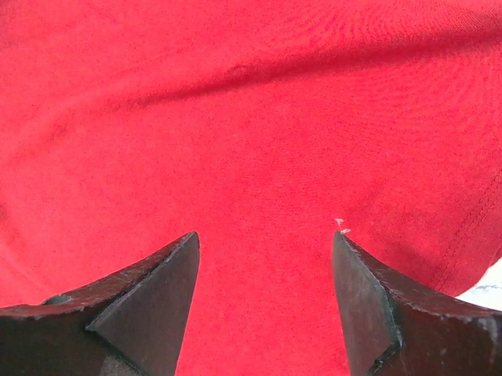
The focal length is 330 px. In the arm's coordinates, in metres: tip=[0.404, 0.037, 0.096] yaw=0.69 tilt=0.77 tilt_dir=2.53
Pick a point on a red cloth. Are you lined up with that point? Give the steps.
Red cloth: at (247, 124)
Spot straight below the gripper: (298, 211)
Gap right in the image ≈ -0.036 m
Gap up in the image ≈ 0.060 m
Image right, in the arm's axes = (cos(yaw), sin(yaw)) = (cos(0.69), sin(0.69)) = (0.771, 0.637)
Image up, in the arm's axes = (-sin(yaw), cos(yaw)) = (-0.637, 0.771)
Move = gap right × image right + gap up × image up = -0.036 × (0.771, 0.637) + 0.060 × (-0.637, 0.771) = (-0.066, 0.023) m
Goal = tip + move = (0.404, 0.037) + (-0.066, 0.023) = (0.338, 0.060) m
Length of the move = √((-0.066)² + 0.023²) = 0.070 m
Lined up (within 0.02 m)? 0.070 ≥ 0.02, so no
